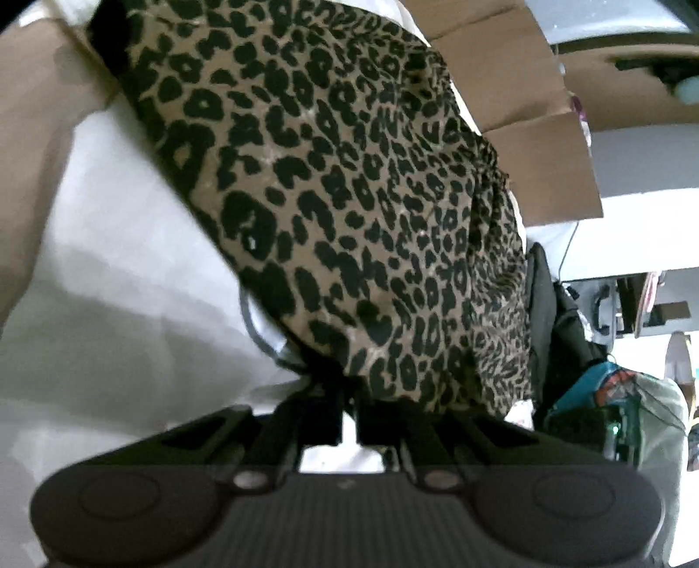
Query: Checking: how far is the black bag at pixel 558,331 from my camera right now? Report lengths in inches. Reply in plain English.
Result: The depth of the black bag at pixel 558,331 is 23.9 inches.
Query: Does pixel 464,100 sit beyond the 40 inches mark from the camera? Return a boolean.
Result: false
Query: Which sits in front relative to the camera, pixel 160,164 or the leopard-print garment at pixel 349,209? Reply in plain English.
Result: The nearer to the camera, of pixel 160,164 and the leopard-print garment at pixel 349,209, is pixel 160,164.
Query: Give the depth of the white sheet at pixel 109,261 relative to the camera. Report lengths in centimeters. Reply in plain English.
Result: From the viewpoint of this photo, the white sheet at pixel 109,261 is 9.4 centimeters away.
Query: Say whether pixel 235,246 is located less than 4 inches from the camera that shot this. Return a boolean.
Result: false
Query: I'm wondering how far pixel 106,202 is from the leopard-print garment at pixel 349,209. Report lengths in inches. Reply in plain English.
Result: A string stretched from the leopard-print garment at pixel 349,209 to pixel 106,202 would measure 5.2 inches.
